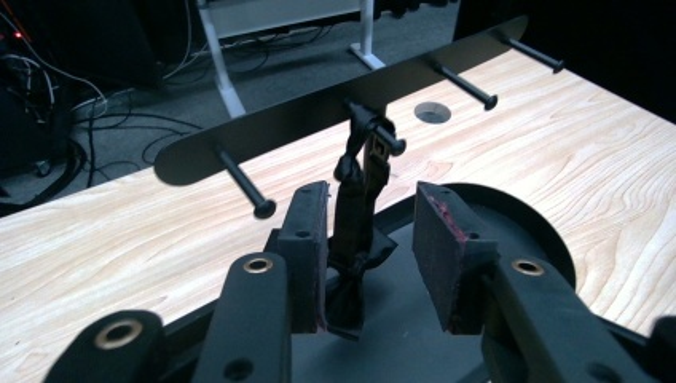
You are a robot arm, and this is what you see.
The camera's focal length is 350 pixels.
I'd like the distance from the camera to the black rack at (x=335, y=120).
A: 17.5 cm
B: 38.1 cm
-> A
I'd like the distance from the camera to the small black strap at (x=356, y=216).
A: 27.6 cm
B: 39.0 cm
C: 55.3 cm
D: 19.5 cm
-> D
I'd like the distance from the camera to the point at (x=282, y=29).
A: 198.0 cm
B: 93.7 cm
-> A
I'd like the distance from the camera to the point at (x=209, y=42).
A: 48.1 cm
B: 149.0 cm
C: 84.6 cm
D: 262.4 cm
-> B
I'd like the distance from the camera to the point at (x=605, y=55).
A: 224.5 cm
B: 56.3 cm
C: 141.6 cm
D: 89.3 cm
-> D
